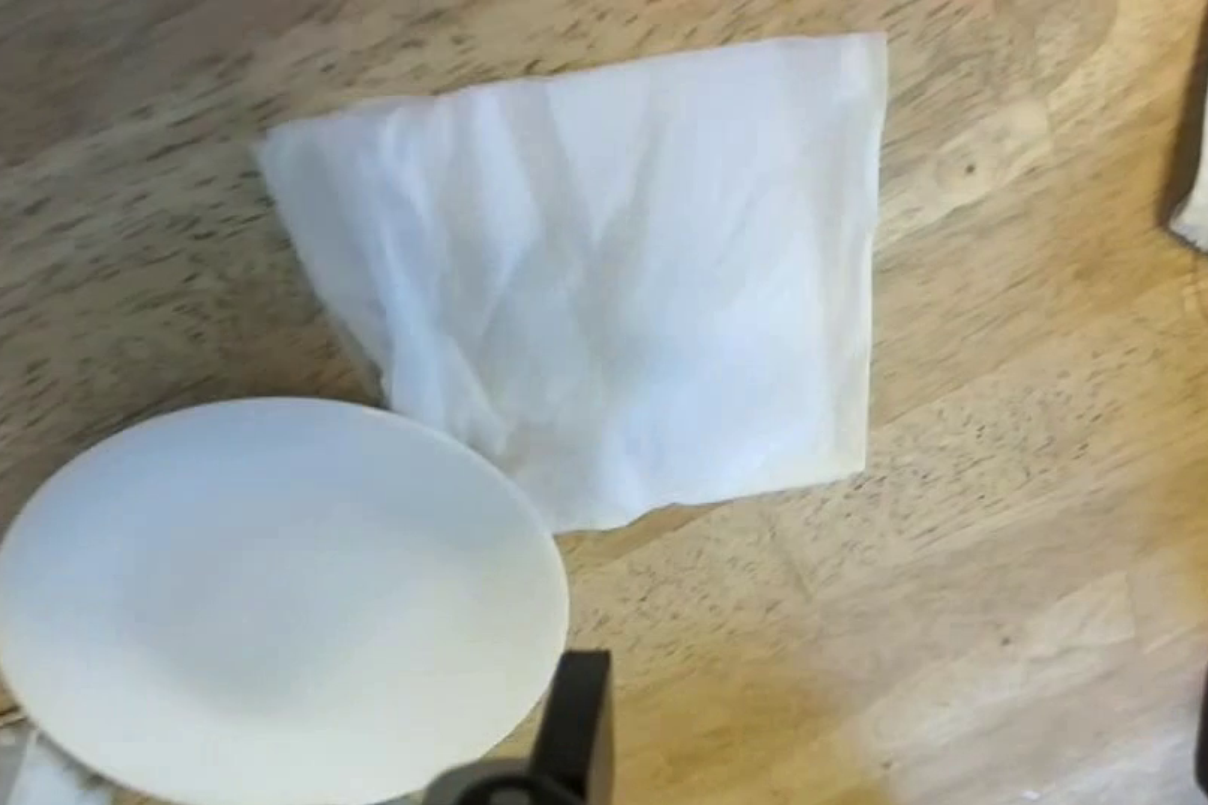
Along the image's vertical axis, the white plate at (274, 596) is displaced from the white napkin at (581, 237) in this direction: down.
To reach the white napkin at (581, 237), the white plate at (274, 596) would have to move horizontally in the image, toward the right.
